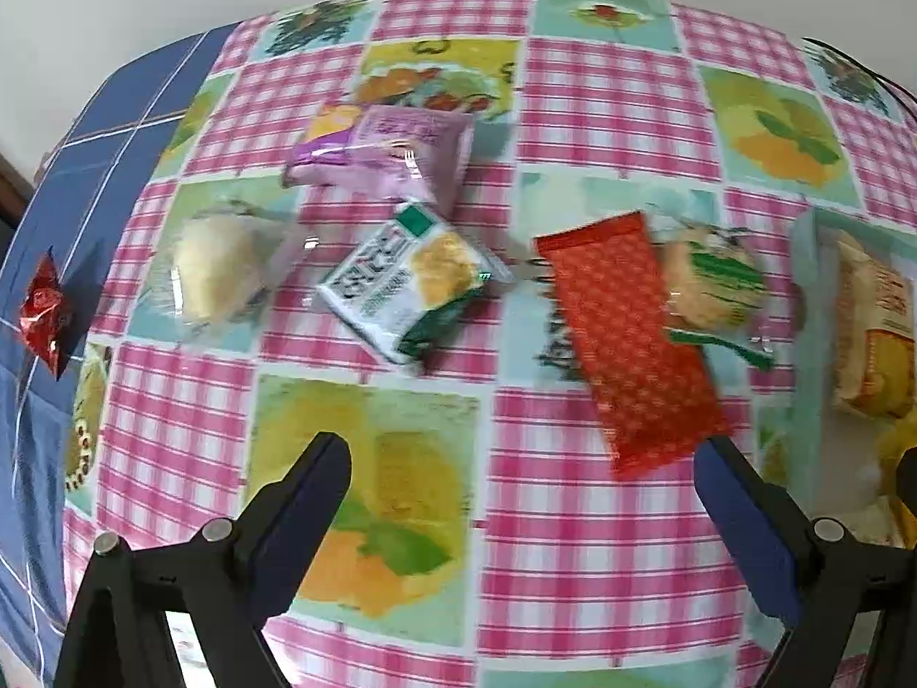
If the arm must grab whichever item is horizontally nearer the right edge of the image, which does it take, the green-and-white packet at x=412, y=288 or the green-striped wrapper?
1: the green-and-white packet 2: the green-striped wrapper
2
A person facing toward the camera: which side of the green-and-white packet at x=412, y=288 is the long red packet at x=633, y=339 on for them, right or left?
1: left 2: right
1
Which of the purple packet at x=385, y=147 or the green-striped wrapper would a right-to-left scan of the image pass over second?
1: the purple packet 2: the green-striped wrapper
1
To slip past the long red packet at x=633, y=339 without contact, should the gripper travel along the left or right part of the frame?
1: right 2: left
2
